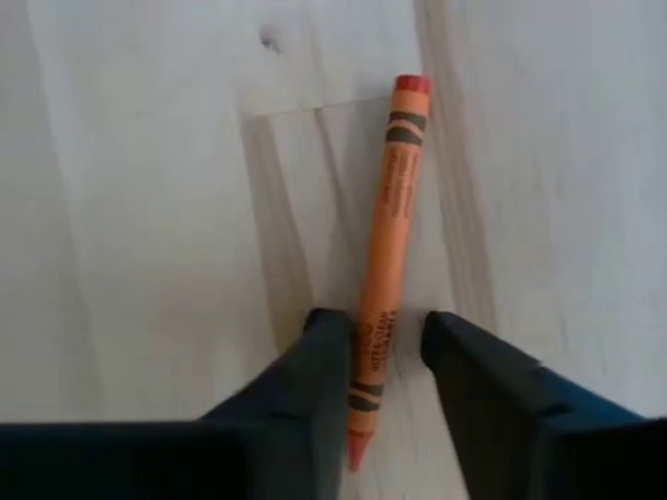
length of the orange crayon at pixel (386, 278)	2.8 inches
